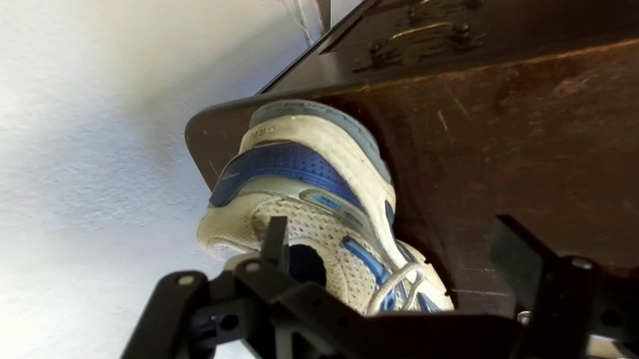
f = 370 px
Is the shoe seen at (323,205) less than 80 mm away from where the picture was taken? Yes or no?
no
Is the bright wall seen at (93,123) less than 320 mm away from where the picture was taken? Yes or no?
no
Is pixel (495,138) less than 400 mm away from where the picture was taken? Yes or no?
yes
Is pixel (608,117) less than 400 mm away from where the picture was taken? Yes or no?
yes
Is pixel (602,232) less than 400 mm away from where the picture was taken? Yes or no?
yes
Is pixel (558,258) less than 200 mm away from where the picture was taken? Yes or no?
yes
